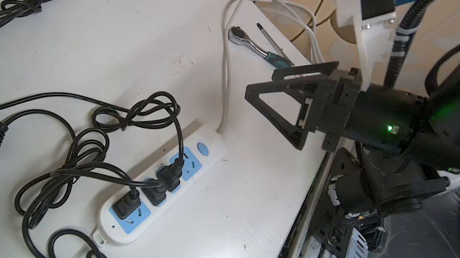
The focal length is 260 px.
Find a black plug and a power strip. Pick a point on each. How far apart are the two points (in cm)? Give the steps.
Black plug: at (125, 205), depth ≈ 28.0 cm
Power strip: at (117, 231), depth ≈ 27.3 cm
Gap in the image plane ≈ 2.5 cm
Depth gap = 28.0 - 27.3 = 0.7 cm
Total distance = sqrt(gap in the image plane^2 + depth gap^2) = sqrt(2.5^2 + 0.7^2) = 2.6 cm
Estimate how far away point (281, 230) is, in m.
0.395
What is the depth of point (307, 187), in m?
0.449
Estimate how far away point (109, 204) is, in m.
0.279
